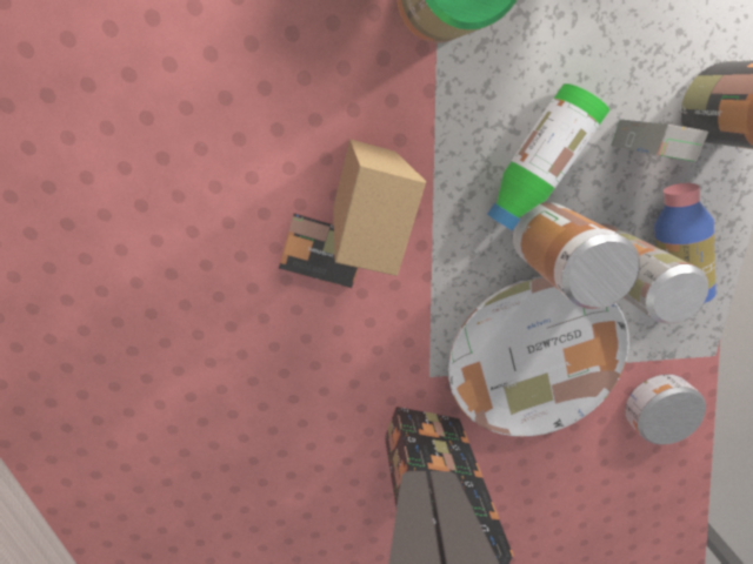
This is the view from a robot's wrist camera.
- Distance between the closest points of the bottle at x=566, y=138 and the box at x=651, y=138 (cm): 3.0
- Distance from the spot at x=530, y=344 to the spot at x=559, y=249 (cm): 17.8
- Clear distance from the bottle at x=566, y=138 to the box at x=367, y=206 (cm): 10.1
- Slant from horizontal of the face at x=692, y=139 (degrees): 0
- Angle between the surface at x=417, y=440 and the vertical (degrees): 0
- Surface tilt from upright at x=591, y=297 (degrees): 90
